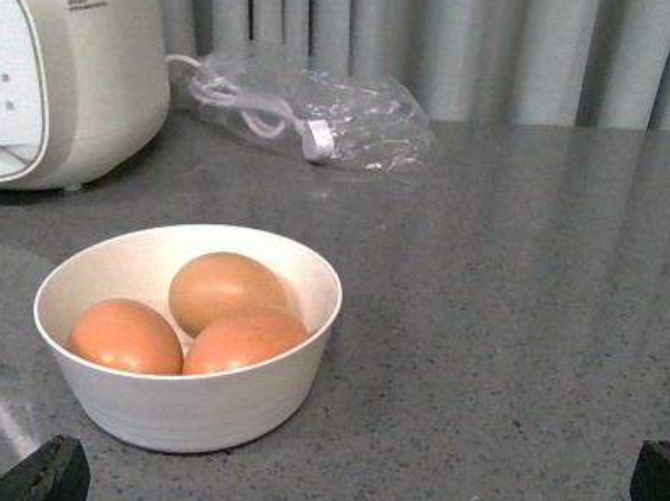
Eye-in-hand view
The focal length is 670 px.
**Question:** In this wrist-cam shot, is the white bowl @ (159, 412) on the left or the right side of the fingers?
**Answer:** The white bowl @ (159, 412)? left.

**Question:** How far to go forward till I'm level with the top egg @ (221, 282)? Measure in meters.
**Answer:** 0.173 m along the approach axis.

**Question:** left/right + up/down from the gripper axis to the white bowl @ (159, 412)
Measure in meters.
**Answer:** Move the gripper 0.054 m to the left and 0.076 m down.

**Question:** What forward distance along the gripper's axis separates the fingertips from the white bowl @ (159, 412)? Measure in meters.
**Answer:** Looks like 0.104 m.

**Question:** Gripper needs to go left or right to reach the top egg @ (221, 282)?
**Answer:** My answer: left.

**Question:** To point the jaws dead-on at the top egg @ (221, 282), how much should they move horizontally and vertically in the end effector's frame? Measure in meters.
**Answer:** To line the gripper up with the top egg @ (221, 282) in its own frame, it should move 0.038 m to the left and 0.063 m down.

